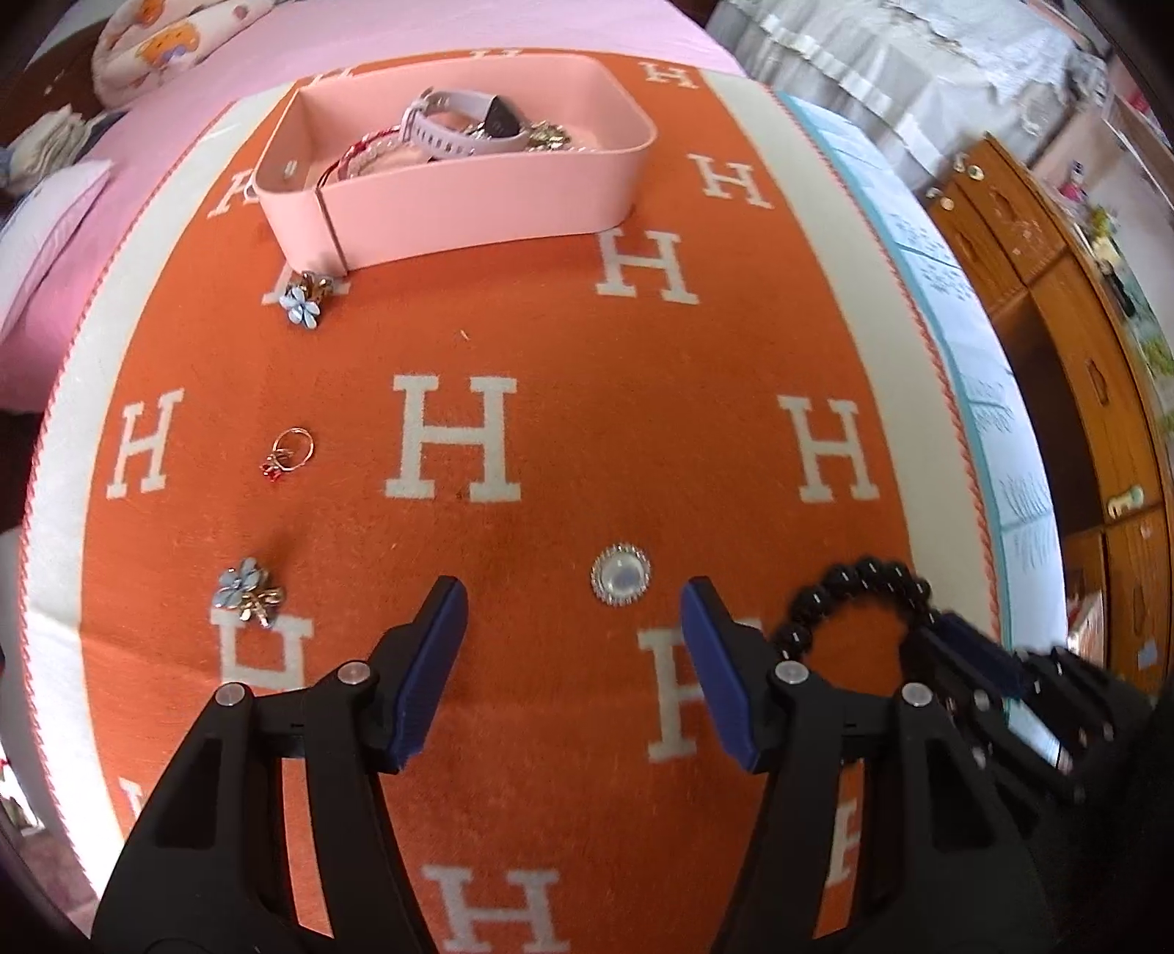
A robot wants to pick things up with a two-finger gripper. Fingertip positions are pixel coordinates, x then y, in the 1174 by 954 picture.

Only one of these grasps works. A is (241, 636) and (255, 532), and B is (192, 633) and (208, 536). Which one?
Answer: A

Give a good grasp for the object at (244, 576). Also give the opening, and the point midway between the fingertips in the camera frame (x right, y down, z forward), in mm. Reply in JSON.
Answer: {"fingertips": [[233, 678], [274, 491]], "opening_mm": 68, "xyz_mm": [-108, 41, 118]}

